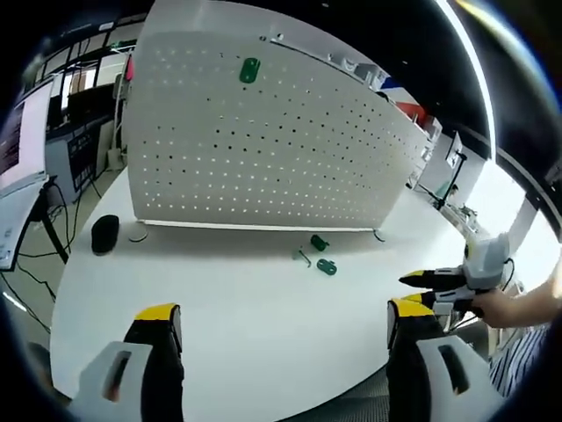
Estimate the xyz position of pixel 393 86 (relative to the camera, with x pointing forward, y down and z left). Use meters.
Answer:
(2.631, -2.744, -2.327)

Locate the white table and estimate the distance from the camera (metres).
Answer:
(219, 299), 0.262 metres

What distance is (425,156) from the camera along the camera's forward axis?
3.386 meters

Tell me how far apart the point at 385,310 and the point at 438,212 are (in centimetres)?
172.0

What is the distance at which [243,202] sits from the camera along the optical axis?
37.0cm

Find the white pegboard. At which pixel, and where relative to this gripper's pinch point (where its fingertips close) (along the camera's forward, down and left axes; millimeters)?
[263,141], offset (178, -183, 30)

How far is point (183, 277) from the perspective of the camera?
26.7 centimetres

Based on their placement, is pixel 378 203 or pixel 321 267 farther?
pixel 378 203

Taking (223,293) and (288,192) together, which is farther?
(288,192)

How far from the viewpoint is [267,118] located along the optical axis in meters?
0.277

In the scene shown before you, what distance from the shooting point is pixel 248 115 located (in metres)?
0.265

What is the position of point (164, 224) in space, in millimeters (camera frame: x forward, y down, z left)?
(340, 14, 252)

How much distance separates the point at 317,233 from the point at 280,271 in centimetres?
17.8

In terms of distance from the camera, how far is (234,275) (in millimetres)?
307

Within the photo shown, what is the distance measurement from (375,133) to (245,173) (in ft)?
0.982

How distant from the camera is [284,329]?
252 mm

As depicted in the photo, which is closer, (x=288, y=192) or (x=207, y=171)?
(x=207, y=171)

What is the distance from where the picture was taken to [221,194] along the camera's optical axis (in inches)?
13.51

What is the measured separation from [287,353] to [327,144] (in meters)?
0.373
